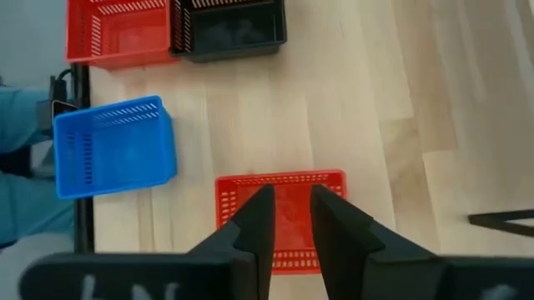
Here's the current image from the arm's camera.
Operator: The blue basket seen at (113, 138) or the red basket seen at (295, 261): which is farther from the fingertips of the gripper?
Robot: blue basket
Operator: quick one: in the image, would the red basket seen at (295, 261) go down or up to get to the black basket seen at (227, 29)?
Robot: up
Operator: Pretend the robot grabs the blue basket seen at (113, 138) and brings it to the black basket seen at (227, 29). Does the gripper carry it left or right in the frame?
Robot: right
